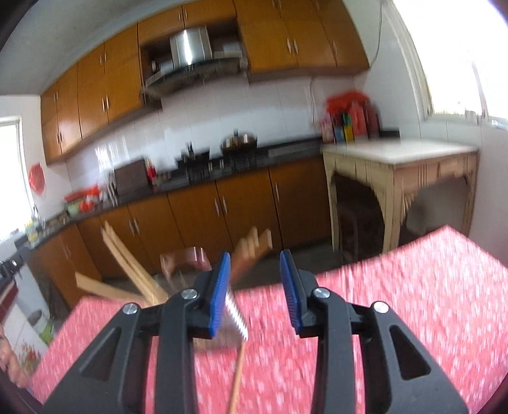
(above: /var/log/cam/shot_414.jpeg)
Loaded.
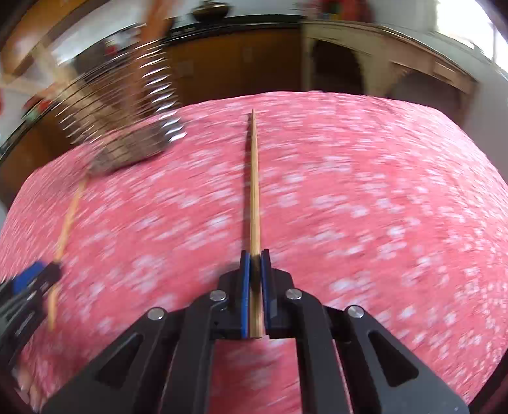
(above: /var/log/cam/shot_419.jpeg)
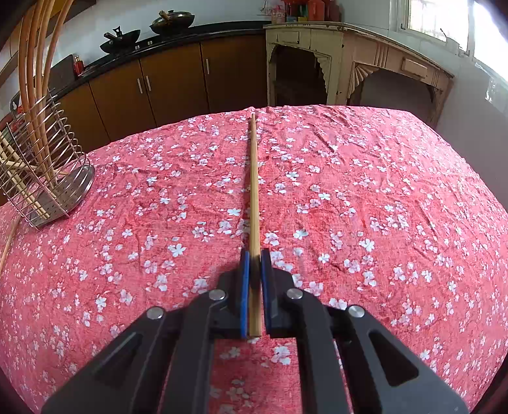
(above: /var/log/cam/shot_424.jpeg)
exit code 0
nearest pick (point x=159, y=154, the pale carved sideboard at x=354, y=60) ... Point x=159, y=154.
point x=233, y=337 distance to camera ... 7 cm.
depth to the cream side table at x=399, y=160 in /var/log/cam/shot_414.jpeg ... 53 cm.
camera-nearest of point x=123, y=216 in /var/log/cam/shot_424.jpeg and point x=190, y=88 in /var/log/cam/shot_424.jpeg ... Point x=123, y=216 in /var/log/cam/shot_424.jpeg.
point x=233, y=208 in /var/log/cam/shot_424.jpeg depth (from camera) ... 16 cm.
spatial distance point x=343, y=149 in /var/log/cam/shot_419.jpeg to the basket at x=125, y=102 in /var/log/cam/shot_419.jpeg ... 25 cm.
